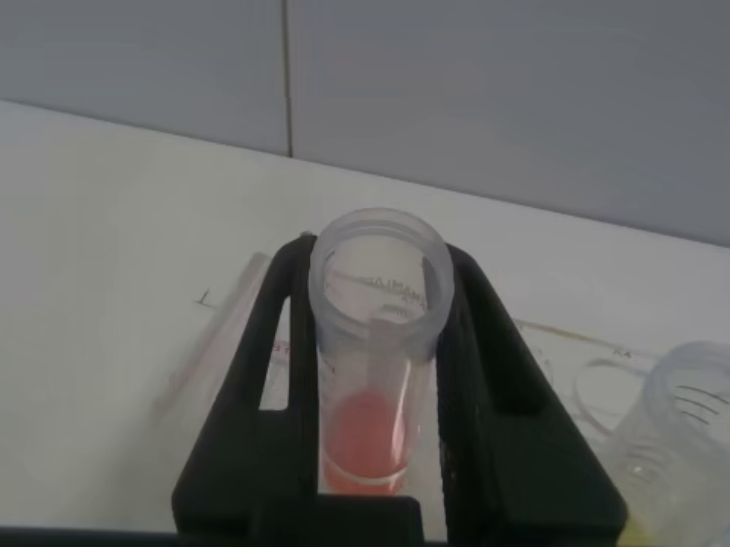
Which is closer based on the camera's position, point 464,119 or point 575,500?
point 575,500

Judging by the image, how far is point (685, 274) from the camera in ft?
1.038

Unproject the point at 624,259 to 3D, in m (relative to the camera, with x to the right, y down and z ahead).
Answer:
(0.164, -0.009, 0.324)

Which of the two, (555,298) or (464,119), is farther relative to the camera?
(464,119)

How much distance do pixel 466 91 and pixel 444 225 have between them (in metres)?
0.086

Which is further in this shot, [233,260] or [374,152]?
[374,152]

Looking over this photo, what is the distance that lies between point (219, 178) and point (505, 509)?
1.141ft

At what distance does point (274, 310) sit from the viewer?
102 mm

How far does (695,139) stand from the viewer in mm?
301

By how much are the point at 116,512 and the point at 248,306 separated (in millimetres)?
123

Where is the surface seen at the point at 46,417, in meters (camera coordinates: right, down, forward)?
(-0.152, 0.068, 0.223)

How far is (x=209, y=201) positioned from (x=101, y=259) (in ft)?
0.278

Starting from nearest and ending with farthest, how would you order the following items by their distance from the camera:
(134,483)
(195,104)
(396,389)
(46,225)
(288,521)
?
1. (288,521)
2. (396,389)
3. (134,483)
4. (46,225)
5. (195,104)

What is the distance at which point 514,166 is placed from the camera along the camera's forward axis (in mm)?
344

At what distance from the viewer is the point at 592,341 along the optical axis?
27.3cm

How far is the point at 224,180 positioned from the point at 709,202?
328 mm

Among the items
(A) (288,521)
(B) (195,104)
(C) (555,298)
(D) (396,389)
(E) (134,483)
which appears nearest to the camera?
(A) (288,521)

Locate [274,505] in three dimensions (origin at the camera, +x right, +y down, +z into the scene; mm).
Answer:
(-12, 30, 63)

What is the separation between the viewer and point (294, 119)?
0.368m

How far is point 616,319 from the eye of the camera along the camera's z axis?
0.286 meters

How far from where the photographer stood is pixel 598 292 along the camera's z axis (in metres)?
0.301

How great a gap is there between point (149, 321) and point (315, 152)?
0.602ft

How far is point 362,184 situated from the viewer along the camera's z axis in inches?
14.55
